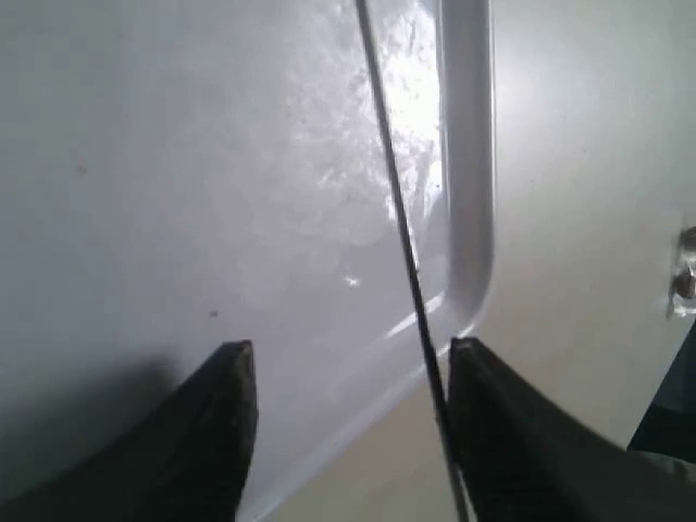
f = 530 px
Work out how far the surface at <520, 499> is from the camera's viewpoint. ~7.8 cm
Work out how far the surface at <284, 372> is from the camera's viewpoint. ~14.4 cm
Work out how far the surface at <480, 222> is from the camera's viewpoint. ~20.6 cm
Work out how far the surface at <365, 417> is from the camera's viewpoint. ~17.3 cm
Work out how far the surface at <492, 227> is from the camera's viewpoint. ~20.9 cm
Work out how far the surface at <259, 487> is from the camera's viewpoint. ~14.1 cm
